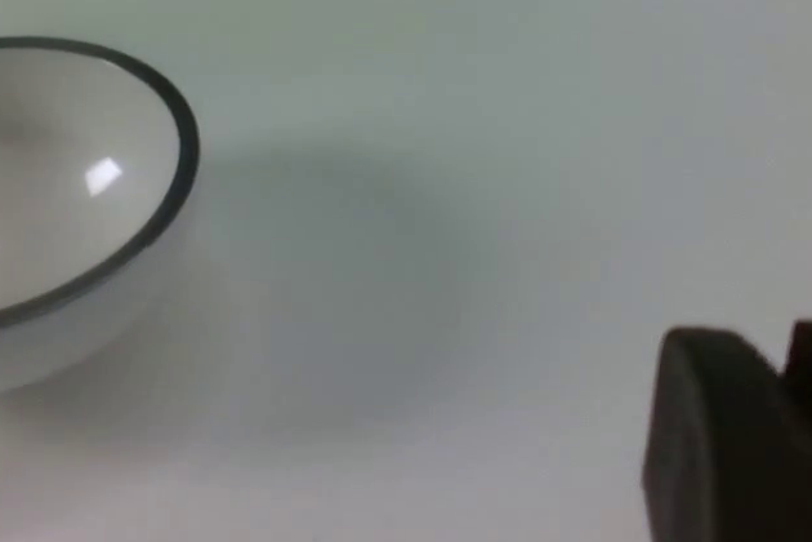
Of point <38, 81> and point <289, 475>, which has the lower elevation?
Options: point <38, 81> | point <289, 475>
point <289, 475>

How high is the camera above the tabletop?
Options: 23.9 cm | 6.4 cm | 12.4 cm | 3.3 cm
23.9 cm

